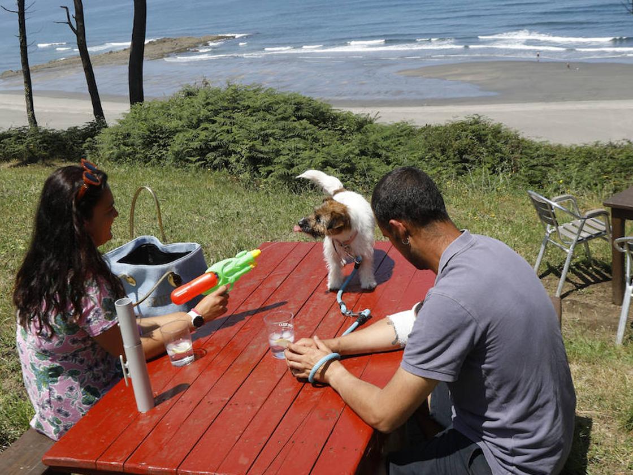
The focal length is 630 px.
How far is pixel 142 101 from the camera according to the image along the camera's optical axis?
16838mm

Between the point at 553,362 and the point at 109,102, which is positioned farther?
the point at 109,102

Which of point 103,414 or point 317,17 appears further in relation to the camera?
point 317,17

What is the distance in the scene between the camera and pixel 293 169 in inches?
425

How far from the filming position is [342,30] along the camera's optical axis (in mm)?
53051

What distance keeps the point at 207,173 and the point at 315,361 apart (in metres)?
9.45

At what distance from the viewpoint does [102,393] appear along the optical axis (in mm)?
3209

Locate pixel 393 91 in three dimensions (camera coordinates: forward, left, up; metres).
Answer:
(26.12, -3.16, 6.02)

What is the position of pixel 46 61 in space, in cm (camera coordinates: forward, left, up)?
(5450, 2319, 1510)

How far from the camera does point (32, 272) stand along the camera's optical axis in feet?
9.63

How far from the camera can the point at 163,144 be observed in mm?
12986

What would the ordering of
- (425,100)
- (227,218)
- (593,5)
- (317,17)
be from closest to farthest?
(227,218) → (425,100) → (593,5) → (317,17)

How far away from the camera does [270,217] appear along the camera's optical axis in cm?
844

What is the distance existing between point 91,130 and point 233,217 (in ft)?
28.2

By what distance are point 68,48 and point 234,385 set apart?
226 ft

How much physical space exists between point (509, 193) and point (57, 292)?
8929 millimetres

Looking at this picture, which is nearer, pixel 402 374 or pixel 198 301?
pixel 402 374

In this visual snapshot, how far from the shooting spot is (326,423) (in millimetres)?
2486

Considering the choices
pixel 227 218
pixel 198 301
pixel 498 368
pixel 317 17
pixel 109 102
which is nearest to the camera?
pixel 498 368

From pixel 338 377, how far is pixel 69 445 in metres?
1.10

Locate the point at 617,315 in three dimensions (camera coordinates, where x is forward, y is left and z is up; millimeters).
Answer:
(6285, -2991, -778)

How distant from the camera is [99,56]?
49.2 meters

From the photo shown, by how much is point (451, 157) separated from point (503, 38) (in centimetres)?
2914
